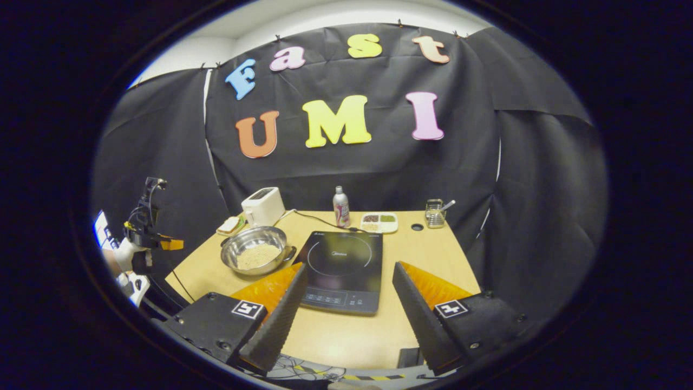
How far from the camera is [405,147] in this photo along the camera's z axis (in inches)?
32.08

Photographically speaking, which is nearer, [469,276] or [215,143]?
[469,276]

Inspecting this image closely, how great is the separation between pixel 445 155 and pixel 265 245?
0.974 m

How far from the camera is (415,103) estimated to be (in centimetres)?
70.6

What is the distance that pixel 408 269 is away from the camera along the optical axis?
0.422 ft

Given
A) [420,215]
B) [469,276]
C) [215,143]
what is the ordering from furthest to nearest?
[215,143] → [420,215] → [469,276]

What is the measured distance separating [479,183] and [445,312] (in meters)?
1.007

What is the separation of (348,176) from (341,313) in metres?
0.747

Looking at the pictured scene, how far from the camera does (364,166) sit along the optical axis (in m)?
0.899

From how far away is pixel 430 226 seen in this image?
663mm

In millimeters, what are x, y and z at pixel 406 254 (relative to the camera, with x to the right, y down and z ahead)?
(199, 212, 542)

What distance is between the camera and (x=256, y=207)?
712 millimetres

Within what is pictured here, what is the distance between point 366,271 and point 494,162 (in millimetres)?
923

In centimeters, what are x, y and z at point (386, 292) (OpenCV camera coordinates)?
(10.2, 28.4, 39.7)

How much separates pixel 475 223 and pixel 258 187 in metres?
1.445

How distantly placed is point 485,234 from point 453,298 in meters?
1.141

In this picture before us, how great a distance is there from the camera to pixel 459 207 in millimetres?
864

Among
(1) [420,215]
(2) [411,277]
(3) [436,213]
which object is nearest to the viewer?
(2) [411,277]

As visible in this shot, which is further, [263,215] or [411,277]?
[263,215]

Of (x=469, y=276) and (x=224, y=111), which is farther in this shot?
(x=224, y=111)

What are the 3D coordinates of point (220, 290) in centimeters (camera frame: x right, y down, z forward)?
(-44.2, 35.7, 39.8)

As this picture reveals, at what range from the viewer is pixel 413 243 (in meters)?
0.591

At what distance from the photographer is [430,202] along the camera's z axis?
693 millimetres
